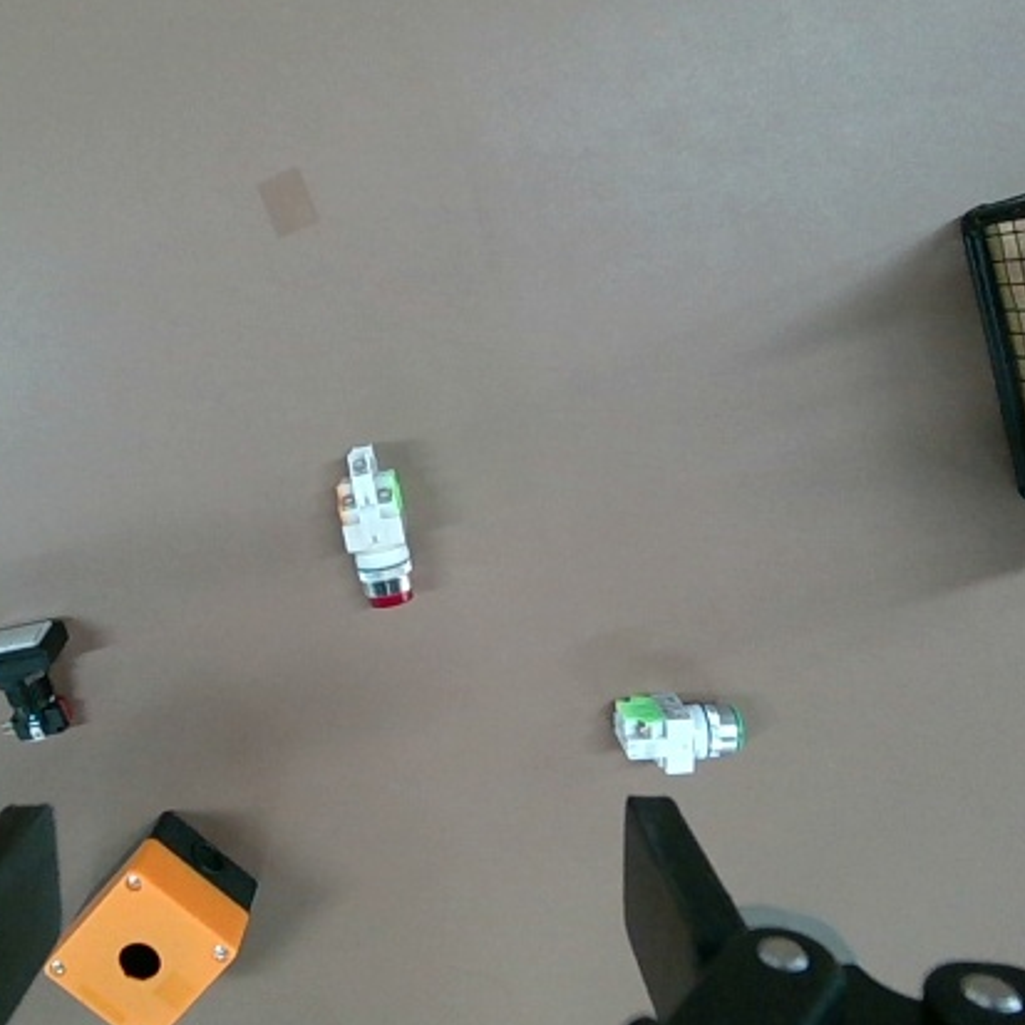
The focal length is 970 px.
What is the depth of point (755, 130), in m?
0.487
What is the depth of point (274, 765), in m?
0.545
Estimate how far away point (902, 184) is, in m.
0.489
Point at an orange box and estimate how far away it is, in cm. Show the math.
Pixel: (160, 931)
Opposite edges: (104, 889), (215, 980)
Apparent span = sqrt((215 - 104)**2 + (980 - 889)**2) = 144 px
Real span ~ 7.5 cm
Distance = focal length * real span / apparent span = 970 * 7.5 / 144 = 50.5 cm
